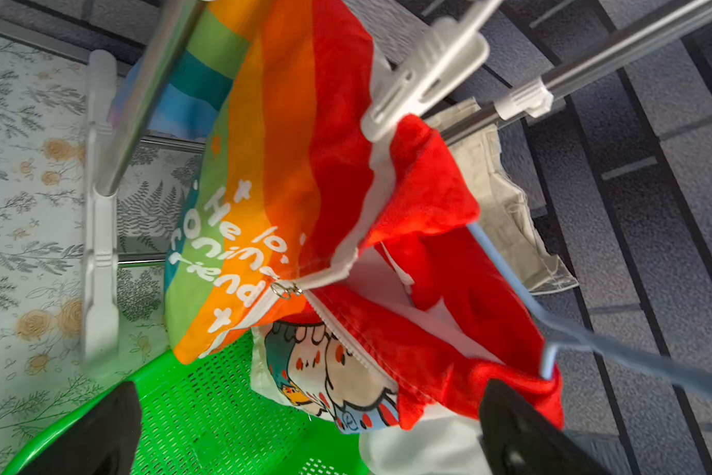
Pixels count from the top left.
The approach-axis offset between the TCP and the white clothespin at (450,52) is 0.076 m.
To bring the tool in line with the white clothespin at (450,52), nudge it right.
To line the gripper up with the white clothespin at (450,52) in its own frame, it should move 0.054 m right and 0.075 m up.
